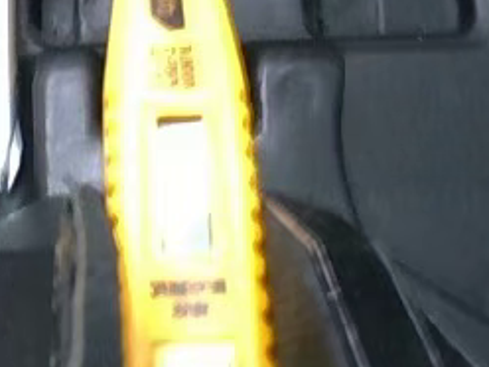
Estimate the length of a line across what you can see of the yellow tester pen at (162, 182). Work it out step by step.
Physical size ≈ 1.7 cm
Opposite edges: (108, 186), (255, 176)
Size in pixels = √((255 - 108)² + (186 - 176)²) = 147 px
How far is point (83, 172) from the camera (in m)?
0.11
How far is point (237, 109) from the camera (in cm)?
9.2
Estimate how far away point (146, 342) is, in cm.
8.0
